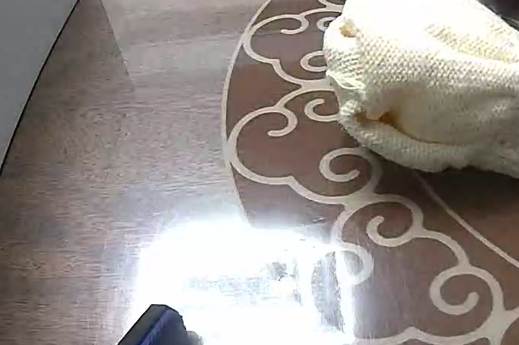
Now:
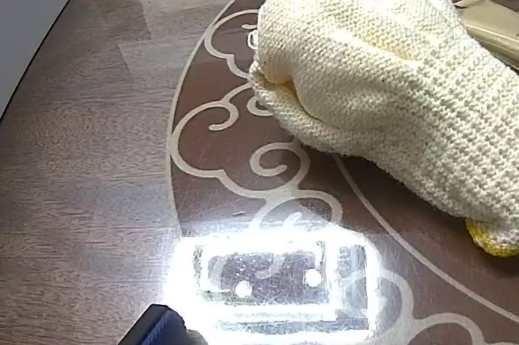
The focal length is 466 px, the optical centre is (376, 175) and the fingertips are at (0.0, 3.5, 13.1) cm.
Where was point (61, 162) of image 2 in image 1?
[100, 172]
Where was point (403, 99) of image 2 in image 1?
out of view
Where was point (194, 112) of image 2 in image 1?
[248, 118]
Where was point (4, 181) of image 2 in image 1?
[32, 193]
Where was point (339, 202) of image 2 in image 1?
[417, 205]
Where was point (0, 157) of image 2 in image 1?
[22, 167]
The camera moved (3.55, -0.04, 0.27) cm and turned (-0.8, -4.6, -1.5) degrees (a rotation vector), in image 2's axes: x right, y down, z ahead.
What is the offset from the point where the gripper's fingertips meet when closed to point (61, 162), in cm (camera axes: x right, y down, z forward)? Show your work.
In image 1: (100, 172)
Lens distortion: too large to triangulate
Depth by eye ≈ 15.1 cm
Right of the camera ≈ -12.2 cm
Down from the camera ≈ -0.5 cm
From the fingertips = (right, down, depth) - fingertips = (-12.2, -0.5, 15.1) - (0.0, 3.5, 13.1) = (-12.2, -4.0, 2.0) cm
Between the fingers? no
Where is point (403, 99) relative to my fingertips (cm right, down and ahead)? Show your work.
In image 1: out of view, so can't triangulate
Depth by eye ≈ 11.7 cm
Right of the camera = (x - centre x) * depth / focal length = (403 - 376) * 11.7 / 466 = 0.7 cm
Down from the camera = (y - centre y) * depth / focal length = (99 - 175) * 11.7 / 466 = -1.9 cm
From the fingertips = (right, down, depth) - fingertips = (0.7, -1.9, 11.7) - (0.0, 3.5, 13.1) = (0.7, -5.4, -1.4) cm
Between the fingers? no
